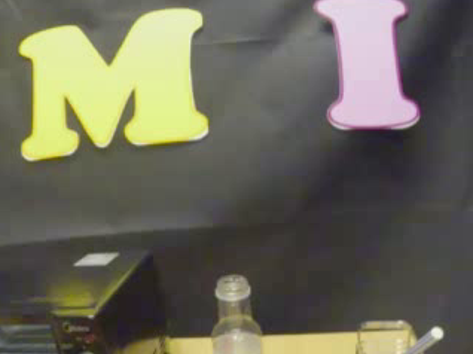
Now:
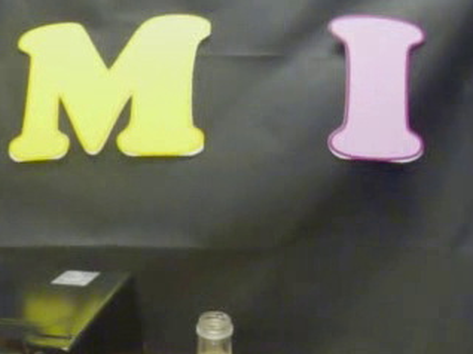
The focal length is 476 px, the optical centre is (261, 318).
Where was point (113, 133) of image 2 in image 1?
[120, 125]
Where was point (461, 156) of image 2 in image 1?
[458, 119]
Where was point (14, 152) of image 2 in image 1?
[26, 152]
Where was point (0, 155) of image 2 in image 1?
[13, 156]
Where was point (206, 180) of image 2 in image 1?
[214, 162]
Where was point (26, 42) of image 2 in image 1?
[26, 47]
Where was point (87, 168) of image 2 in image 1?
[98, 161]
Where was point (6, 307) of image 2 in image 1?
[31, 288]
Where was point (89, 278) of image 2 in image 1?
[109, 259]
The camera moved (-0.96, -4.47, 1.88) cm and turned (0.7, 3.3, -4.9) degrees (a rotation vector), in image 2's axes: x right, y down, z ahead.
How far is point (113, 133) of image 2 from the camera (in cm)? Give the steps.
In image 1: (120, 125)
Lens distortion: too large to triangulate
Depth ~ 70.7 cm
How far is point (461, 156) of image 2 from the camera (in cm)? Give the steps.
In image 1: (458, 119)
Lens distortion: too large to triangulate
Depth ~ 73.1 cm
